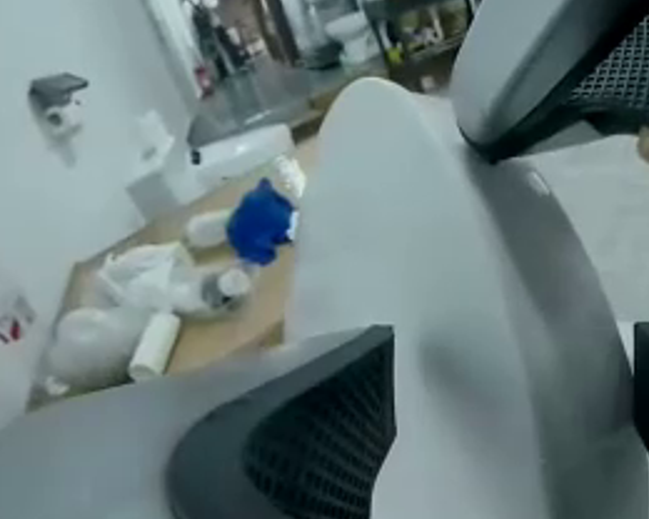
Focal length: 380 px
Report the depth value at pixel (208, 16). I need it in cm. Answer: 467.5 cm.
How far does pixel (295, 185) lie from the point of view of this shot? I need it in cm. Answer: 79.8 cm from the camera.
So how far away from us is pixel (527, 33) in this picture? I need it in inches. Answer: Roughly 2.5 in from the viewpoint.
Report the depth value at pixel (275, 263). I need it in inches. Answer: Depth: 24.4 in.
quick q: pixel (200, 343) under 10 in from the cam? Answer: No
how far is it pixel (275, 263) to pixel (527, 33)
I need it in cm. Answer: About 57.0 cm, straight-line.
